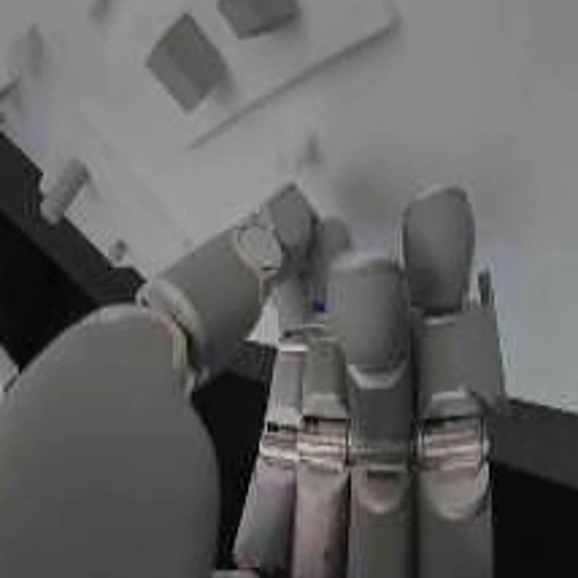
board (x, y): (463,71)
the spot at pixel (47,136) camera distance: 232 mm
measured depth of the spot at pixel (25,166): 311 mm
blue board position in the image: blue board not visible
